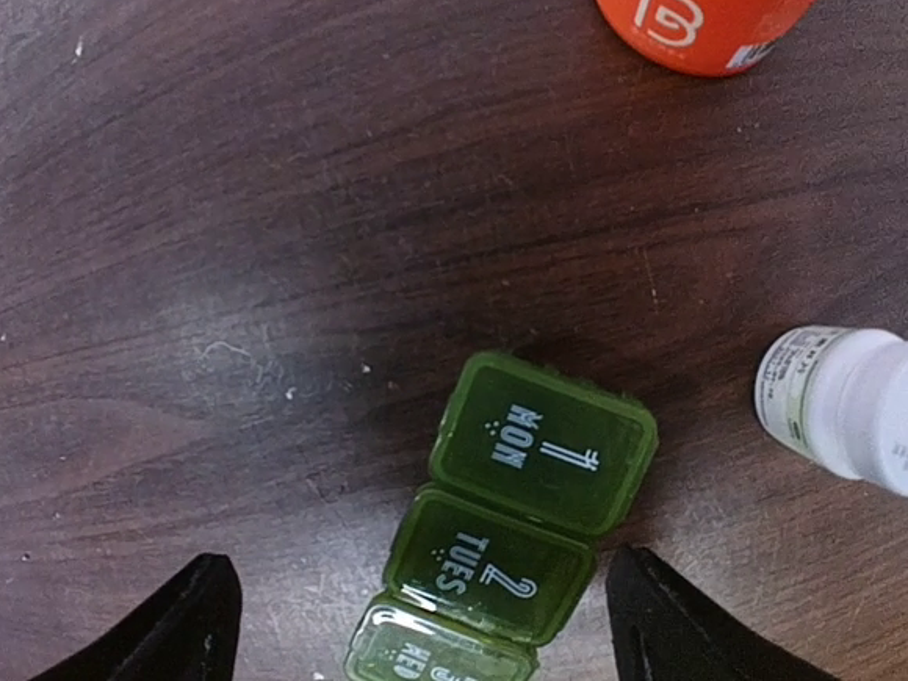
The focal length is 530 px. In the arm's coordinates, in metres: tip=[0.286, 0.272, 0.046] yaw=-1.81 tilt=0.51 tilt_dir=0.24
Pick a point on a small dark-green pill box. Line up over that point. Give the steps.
Small dark-green pill box: at (509, 531)
Where the gripper would land: (432, 568)
Error right in the picture ~ 0.016 m
Error up in the picture ~ 0.009 m
Picture right, in the arm's axes = (cos(yaw), sin(yaw)) = (cos(-1.81), sin(-1.81)) = (-0.237, -0.972)
Picture up, in the arm's axes = (-sin(yaw), cos(yaw)) = (0.972, -0.237)
Move = error right * picture right + error up * picture up = 0.016 * (-0.237, -0.972) + 0.009 * (0.972, -0.237) = (0.005, -0.018) m
Goal = tip + move = (0.286, 0.272) + (0.005, -0.018) = (0.291, 0.254) m
Length of the move = sqrt(0.005**2 + (-0.018)**2) = 0.019 m
Lined up already (within 0.02 m)? 0.019 < 0.02, so yes
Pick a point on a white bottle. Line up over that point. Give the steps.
White bottle: at (846, 407)
Where the gripper would land: (432, 568)
Error right in the picture ~ 0.077 m
Error up in the picture ~ 0.034 m
Picture right, in the arm's axes = (cos(yaw), sin(yaw)) = (cos(-1.81), sin(-1.81)) = (-0.237, -0.972)
Picture up, in the arm's axes = (-sin(yaw), cos(yaw)) = (0.972, -0.237)
Move = error right * picture right + error up * picture up = 0.077 * (-0.237, -0.972) + 0.034 * (0.972, -0.237) = (0.015, -0.083) m
Goal = tip + move = (0.286, 0.272) + (0.015, -0.083) = (0.301, 0.189) m
Length of the move = sqrt(0.015**2 + (-0.083)**2) = 0.084 m
Lined up already (within 0.02 m)? 0.084 >= 0.02, so no
